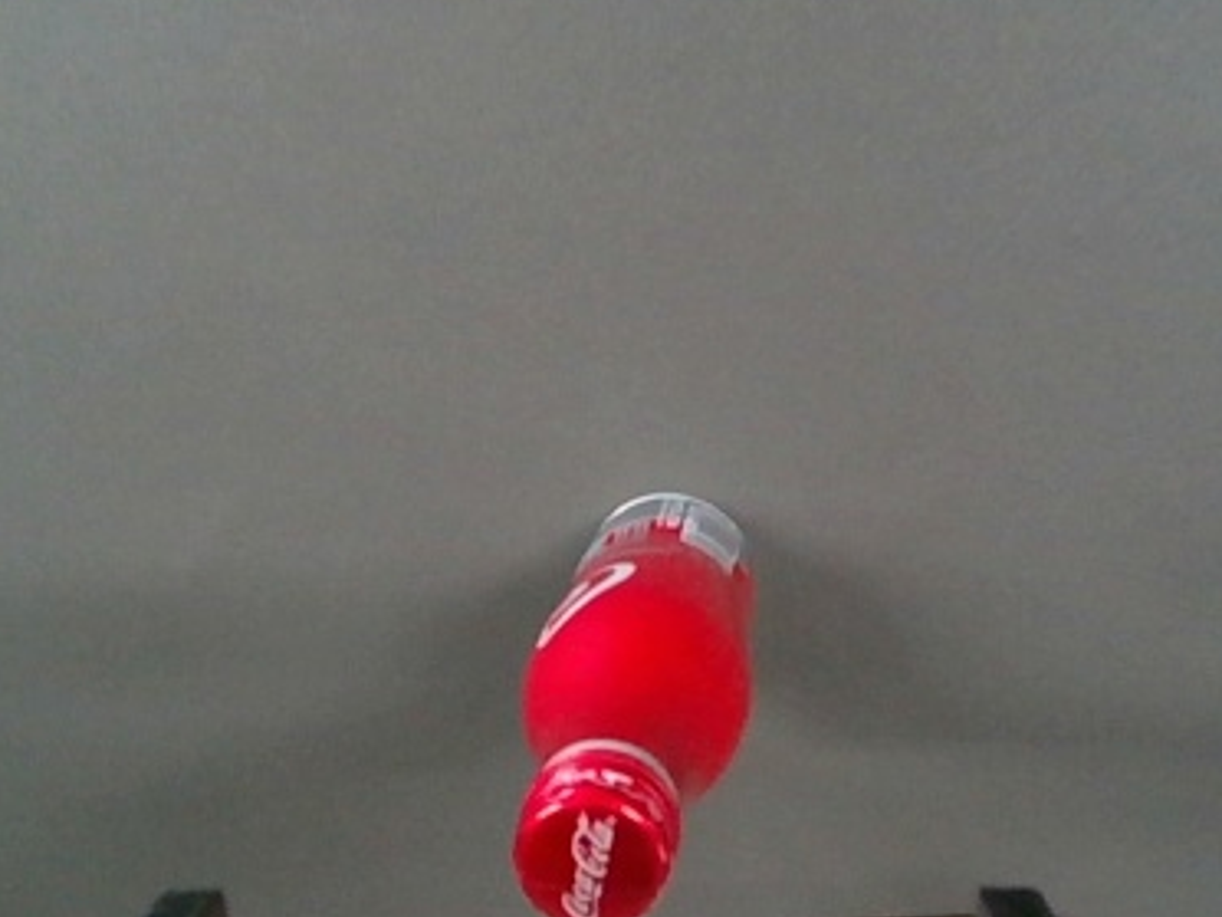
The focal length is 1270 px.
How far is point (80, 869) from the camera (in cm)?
41.5
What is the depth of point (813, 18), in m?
0.358
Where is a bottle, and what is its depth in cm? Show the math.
Pixel: (635, 691)
Endpoints: (523, 705), (742, 719)
Span in pixels = sqrt((742 - 523)^2 + (719 - 705)^2) = 219 px
Real span: about 4.7 cm
Distance = focal length * real span / span in pixels = 1270 * 4.7 / 219 = 27.3 cm
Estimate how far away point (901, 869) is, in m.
0.404
